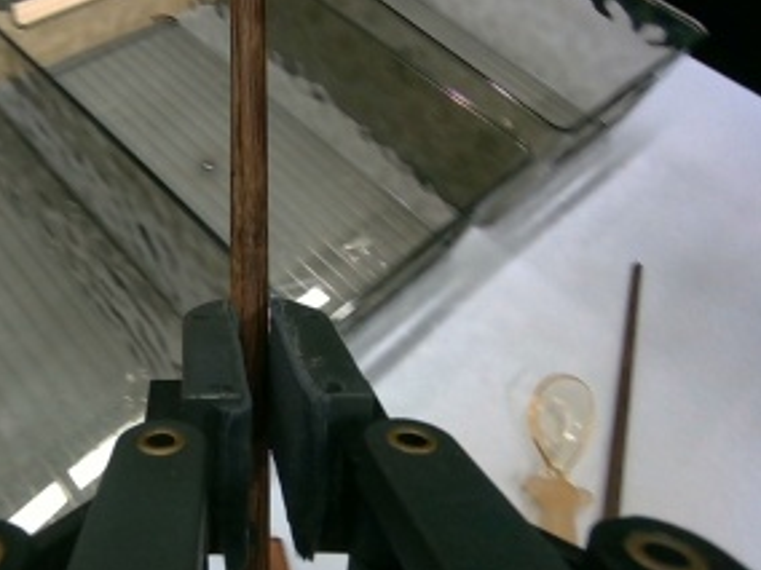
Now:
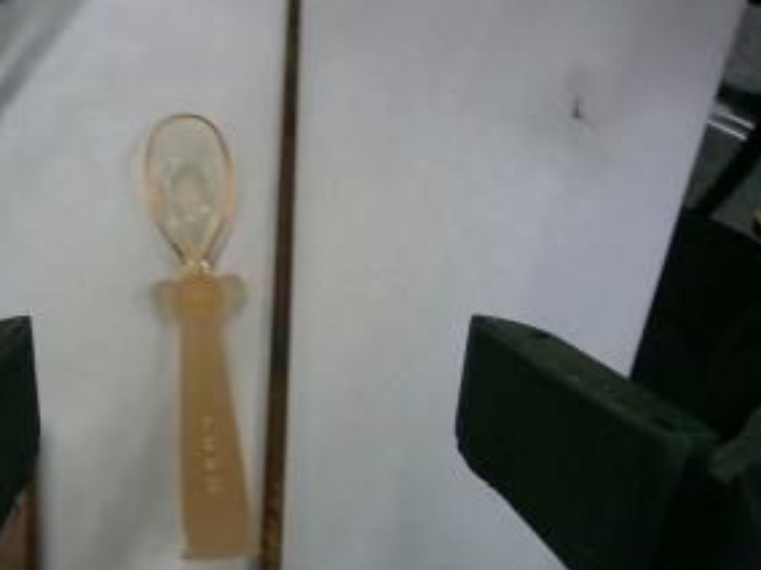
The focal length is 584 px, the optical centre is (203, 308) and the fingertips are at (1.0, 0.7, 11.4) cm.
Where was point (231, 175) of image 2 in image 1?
[591, 422]
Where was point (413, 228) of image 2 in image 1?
[709, 505]
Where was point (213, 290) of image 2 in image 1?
[575, 494]
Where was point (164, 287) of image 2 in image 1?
[537, 481]
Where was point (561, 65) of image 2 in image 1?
out of view
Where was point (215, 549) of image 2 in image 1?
out of view
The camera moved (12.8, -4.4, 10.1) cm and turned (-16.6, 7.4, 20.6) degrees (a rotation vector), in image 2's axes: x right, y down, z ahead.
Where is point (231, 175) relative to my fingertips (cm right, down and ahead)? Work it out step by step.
Same point in image 1: (591, 422)
Lens distortion: small
Corrected for the turn = (591, 422) rotated by (16.6, -7.4, -20.6) degrees = (482, 130)
Parallax in x = 482 - 231 = 251 px
Pixels from centre = 482 - 203 = 279 px
Depth = (focal length * move right - pixels from centre * move ahead) / parallax = (584 * 12.8 - 279 * 10.1) / 251 = (7475.2 - 2817.9) / 251 = 4657.3 / 251 = 18.6 cm
Right of the camera = (x - centre x) * depth / focal length = (231 - 203) * 18.6 / 584 = 0.9 cm
Down from the camera = (y - centre y) * depth / focal length = (175 - 308) * 18.6 / 584 = -4.2 cm
Offset = (right, down, depth) - fingertips = (0.9, -4.2, 18.6) - (1.0, 0.7, 11.4) = (-0.1, -4.9, 7.2) cm
Between the fingers? no
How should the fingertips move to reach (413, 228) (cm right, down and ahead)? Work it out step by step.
Same point in image 1: (709, 505)
Lens distortion: small
Corrected for the turn = (709, 505) rotated by (16.6, -7.4, -20.6) degrees = (590, 167)
Parallax in x = 590 - 413 = 177 px
Pixels from centre = 590 - 203 = 387 px
Depth = (focal length * move right - pixels from centre * move ahead) / parallax = (584 * 12.8 - 387 * 10.1) / 177 = (7475.2 - 3908.7) / 177 = 3566.5 / 177 = 20.1 cm
Right of the camera = (x - centre x) * depth / focal length = (413 - 203) * 20.1 / 584 = 7.2 cm
Down from the camera = (y - centre y) * depth / focal length = (228 - 308) * 20.1 / 584 = -2.8 cm
Offset = (right, down, depth) - fingertips = (7.2, -2.8, 20.1) - (1.0, 0.7, 11.4) = (6.2, -3.5, 8.7) cm
Between the fingers? no
